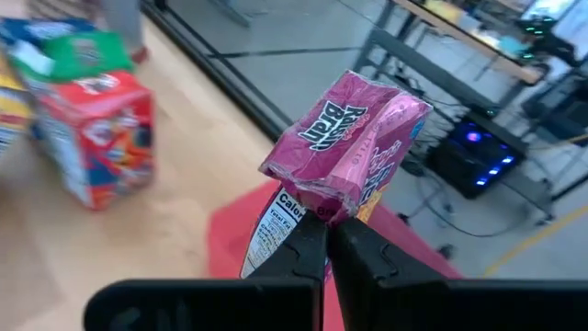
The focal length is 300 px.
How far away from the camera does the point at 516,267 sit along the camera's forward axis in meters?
1.863

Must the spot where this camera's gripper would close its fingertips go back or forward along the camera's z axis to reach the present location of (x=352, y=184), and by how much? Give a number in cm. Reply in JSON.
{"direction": "back", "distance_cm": 1.9}

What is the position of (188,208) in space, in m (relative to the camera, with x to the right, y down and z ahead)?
(-0.121, 0.046, 0.335)

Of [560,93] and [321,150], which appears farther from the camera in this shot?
[560,93]

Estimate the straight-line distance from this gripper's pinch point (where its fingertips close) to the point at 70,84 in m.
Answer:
0.235

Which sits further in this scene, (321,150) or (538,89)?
(538,89)

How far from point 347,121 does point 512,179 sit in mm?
2798

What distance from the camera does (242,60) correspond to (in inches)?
97.69

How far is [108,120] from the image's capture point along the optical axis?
0.240 meters

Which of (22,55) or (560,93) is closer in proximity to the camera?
(22,55)

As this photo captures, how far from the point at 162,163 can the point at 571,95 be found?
297.5cm

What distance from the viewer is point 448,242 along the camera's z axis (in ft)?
5.859

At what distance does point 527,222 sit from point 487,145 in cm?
79.4

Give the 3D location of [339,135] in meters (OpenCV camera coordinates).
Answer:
(0.015, -0.011, 0.102)

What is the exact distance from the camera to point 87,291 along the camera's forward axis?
0.246 m

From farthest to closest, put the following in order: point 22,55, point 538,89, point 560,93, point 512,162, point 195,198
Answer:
point 538,89, point 560,93, point 512,162, point 195,198, point 22,55

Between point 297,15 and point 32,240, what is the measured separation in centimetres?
404.6

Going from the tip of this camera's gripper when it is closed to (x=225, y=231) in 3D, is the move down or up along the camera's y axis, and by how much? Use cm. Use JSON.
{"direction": "down", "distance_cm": 3.9}

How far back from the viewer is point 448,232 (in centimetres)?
185.6

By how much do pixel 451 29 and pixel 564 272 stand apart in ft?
6.083

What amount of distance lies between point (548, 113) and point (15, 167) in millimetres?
3103

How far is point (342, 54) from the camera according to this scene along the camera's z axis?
338.9cm

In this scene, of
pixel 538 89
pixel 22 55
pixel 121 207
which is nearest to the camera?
pixel 22 55

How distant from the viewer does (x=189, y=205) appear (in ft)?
1.106

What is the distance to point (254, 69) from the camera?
2447mm

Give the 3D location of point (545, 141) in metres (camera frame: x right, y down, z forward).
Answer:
(2.045, -0.214, 2.409)

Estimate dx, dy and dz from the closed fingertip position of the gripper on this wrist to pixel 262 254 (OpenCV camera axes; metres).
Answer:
(-0.023, 0.014, 0.003)
